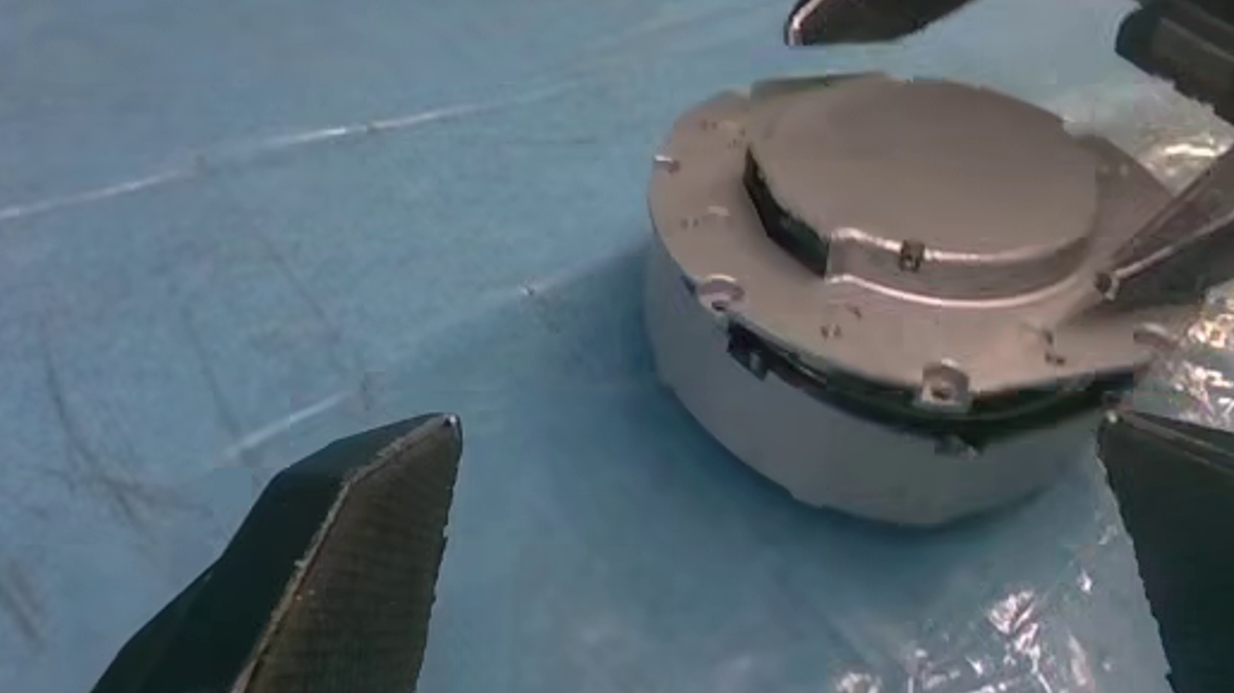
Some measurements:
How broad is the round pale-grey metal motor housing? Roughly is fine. about 85 mm
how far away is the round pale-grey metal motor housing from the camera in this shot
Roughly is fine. about 142 mm
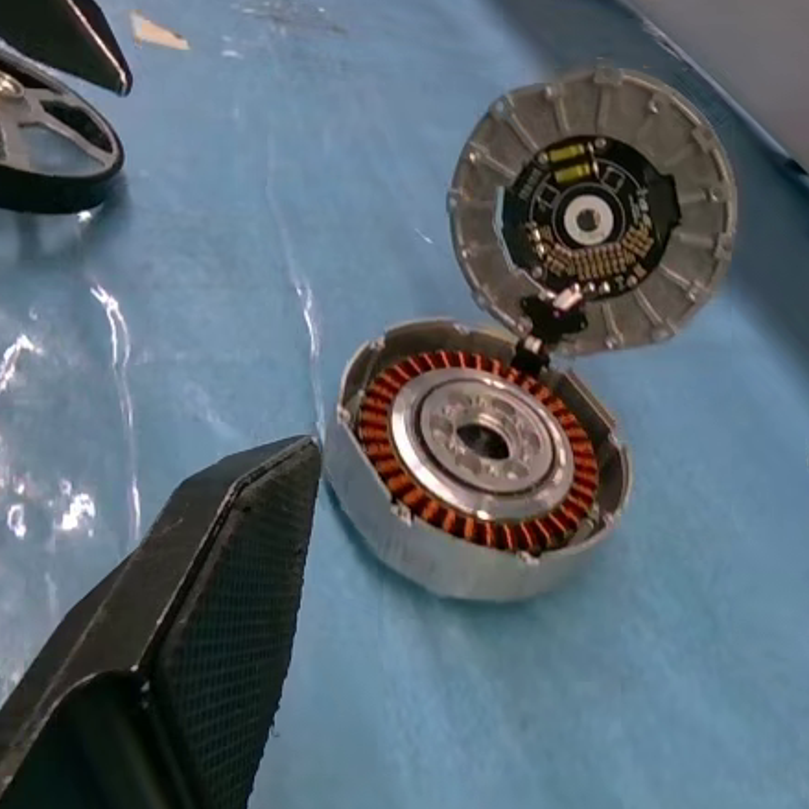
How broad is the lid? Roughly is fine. about 91 mm
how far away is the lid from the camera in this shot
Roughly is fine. about 233 mm
